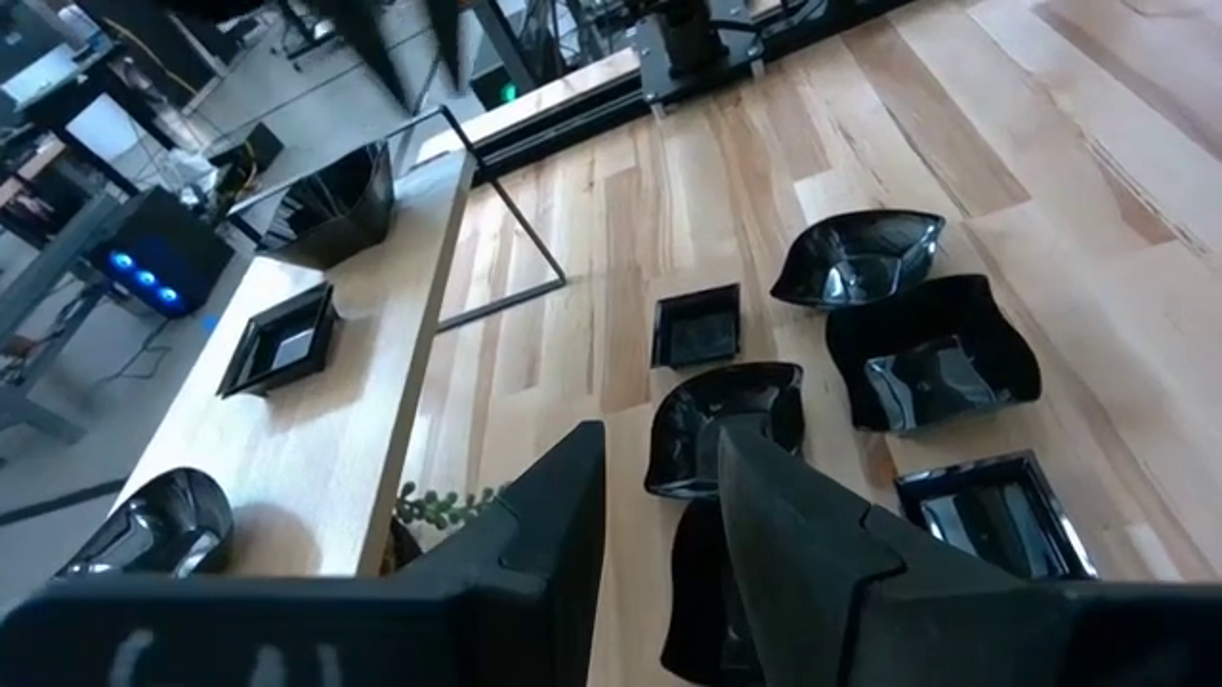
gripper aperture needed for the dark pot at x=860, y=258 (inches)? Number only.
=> 3.7
